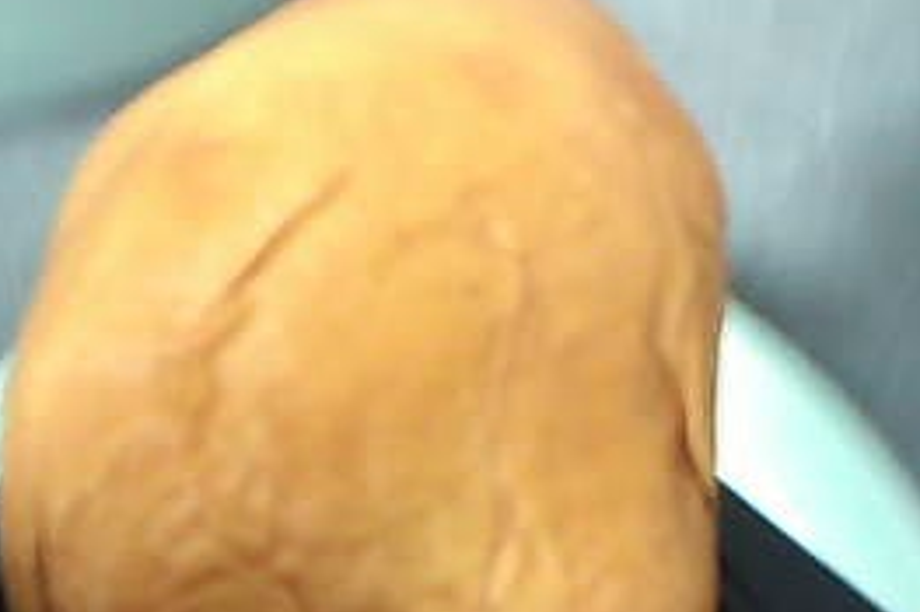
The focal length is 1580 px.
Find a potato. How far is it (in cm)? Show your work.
Pixel: (362, 442)
Endpoints: (5, 463), (711, 463)
Size in the image = 711 - 5 = 706 px
Physical size: about 4.2 cm
Depth = focal length * physical size / size in the image = 1580 * 4.2 / 706 = 9.4 cm
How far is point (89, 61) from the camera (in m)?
0.29
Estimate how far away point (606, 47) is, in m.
0.10
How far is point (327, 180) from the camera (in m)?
0.09
